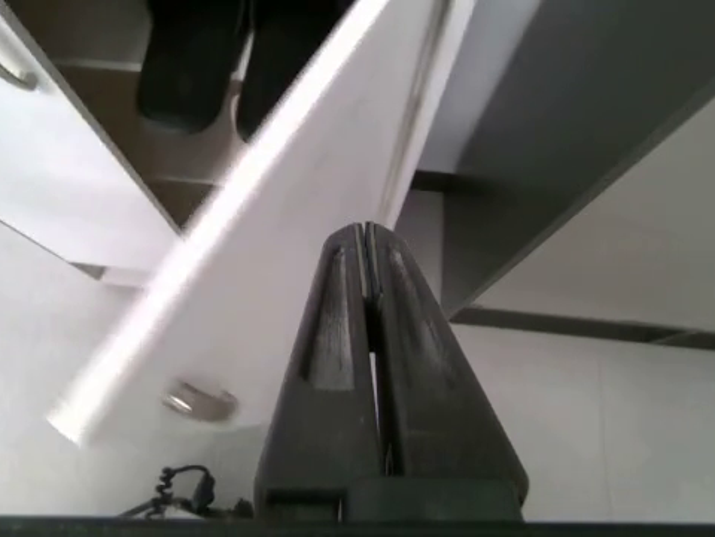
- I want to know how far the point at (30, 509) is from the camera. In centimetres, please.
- 91 centimetres.
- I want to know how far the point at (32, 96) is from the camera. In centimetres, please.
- 40 centimetres.
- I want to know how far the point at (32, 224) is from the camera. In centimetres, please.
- 74 centimetres.
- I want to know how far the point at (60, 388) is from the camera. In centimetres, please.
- 96 centimetres.
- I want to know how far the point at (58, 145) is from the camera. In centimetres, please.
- 48 centimetres.
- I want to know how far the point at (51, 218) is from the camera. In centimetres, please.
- 71 centimetres.
